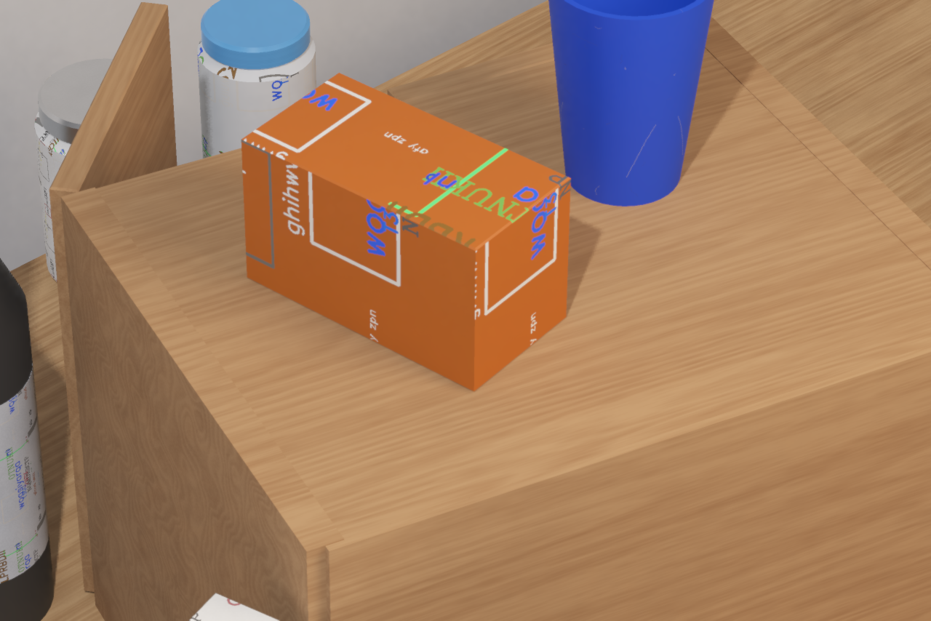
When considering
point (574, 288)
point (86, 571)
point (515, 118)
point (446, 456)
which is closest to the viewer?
point (446, 456)

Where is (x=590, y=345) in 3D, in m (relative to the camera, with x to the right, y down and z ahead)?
(0.054, 0.015, 1.427)

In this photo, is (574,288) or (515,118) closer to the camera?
(574,288)

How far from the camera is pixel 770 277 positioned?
4.809 ft

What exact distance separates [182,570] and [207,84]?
427 millimetres

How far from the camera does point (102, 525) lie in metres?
1.61

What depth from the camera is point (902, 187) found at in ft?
6.43

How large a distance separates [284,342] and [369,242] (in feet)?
0.21

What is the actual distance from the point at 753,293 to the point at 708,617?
0.15 m

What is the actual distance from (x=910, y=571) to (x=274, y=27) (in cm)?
53.3

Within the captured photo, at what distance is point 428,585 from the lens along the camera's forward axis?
1.36 metres

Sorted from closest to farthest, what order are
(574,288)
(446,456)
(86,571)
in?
(446,456)
(574,288)
(86,571)

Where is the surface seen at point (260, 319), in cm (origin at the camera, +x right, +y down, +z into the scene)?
(-9.0, 0.4, 143.9)

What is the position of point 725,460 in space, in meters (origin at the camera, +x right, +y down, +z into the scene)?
(0.112, 0.064, 1.402)

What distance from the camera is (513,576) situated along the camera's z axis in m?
1.38

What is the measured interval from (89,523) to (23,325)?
0.13m

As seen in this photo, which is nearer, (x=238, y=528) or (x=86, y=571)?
(x=238, y=528)

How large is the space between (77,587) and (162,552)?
0.17m

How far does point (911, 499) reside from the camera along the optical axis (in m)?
1.48

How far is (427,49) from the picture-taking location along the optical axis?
2411 mm

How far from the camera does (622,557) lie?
55.39 inches

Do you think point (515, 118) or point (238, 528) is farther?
point (515, 118)

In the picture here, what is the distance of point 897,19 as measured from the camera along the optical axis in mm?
2105
